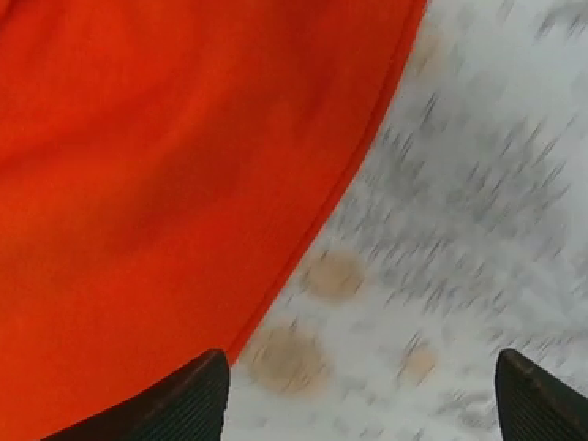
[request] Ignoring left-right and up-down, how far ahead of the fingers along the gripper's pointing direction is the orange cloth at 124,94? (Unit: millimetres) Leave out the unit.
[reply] 97
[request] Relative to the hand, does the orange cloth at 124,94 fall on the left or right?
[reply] left
